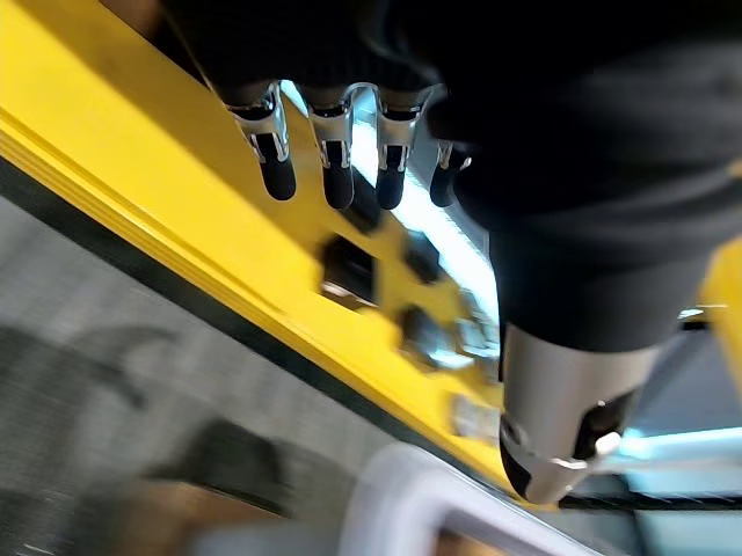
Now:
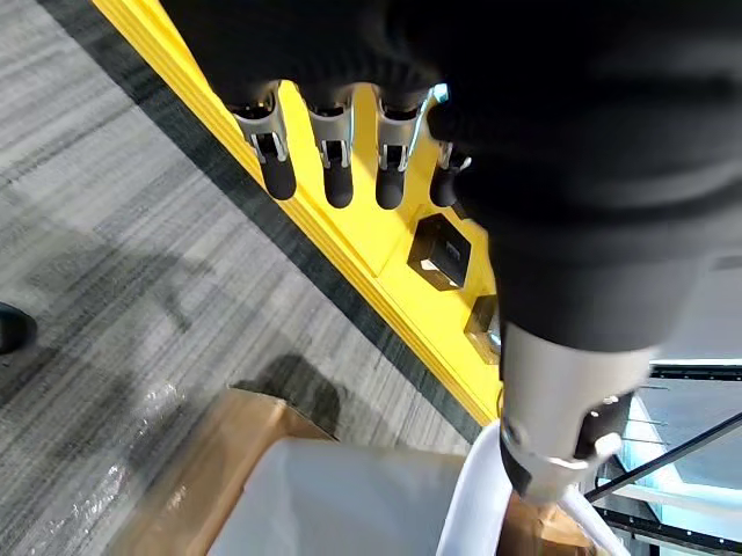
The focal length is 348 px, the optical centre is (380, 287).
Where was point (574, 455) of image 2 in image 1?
on the gripper
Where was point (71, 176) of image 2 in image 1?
out of view
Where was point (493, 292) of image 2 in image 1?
[418, 300]
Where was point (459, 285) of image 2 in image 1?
[373, 303]
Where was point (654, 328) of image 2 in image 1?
on the gripper
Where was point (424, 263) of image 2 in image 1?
[328, 286]
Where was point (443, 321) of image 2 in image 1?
[365, 342]
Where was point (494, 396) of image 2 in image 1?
[440, 407]
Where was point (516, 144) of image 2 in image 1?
on the gripper
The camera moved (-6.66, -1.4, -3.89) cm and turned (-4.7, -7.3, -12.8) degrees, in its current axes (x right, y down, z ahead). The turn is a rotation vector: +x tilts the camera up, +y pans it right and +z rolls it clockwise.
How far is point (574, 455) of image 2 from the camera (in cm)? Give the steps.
Match in image 1: it moves with the camera, so can't triangulate
Depth by eye ≈ 7.9 cm
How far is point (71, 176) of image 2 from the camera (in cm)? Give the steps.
Match in image 1: out of view, so can't triangulate
Depth by eye ≈ 45.1 cm
